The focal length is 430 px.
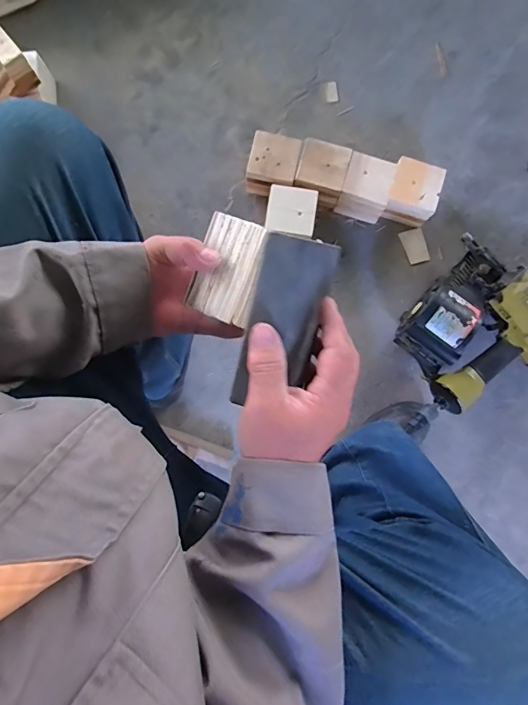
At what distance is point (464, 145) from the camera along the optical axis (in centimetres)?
90.1

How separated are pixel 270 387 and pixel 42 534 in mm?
162

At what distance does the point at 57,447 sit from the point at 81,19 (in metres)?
1.09

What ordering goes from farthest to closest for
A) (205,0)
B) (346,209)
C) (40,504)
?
(205,0) → (346,209) → (40,504)

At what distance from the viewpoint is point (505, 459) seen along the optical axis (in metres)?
0.80

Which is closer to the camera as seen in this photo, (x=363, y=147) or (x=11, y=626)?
(x=11, y=626)

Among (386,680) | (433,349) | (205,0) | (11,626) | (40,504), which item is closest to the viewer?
(11,626)

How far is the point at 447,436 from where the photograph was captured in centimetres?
81.9

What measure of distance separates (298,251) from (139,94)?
822 millimetres

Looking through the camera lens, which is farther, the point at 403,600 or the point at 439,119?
the point at 439,119

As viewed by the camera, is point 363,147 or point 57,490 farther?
point 363,147

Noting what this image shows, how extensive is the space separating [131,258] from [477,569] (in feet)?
1.30

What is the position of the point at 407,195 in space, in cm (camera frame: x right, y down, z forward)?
(27.4, -30.1, 80.6)

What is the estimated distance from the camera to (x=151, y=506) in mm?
254

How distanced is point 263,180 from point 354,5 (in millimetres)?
536

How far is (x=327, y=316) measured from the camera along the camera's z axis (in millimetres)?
335

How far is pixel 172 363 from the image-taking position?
0.68 metres

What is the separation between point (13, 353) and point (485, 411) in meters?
0.79

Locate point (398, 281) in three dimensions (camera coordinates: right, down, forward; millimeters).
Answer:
(271, -143, 855)

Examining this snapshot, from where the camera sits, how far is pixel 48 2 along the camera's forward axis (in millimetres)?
941

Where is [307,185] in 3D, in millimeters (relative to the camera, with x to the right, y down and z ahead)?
(83, -316, 798)

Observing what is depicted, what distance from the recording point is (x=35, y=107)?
39.0 cm

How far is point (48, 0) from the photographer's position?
93.8cm
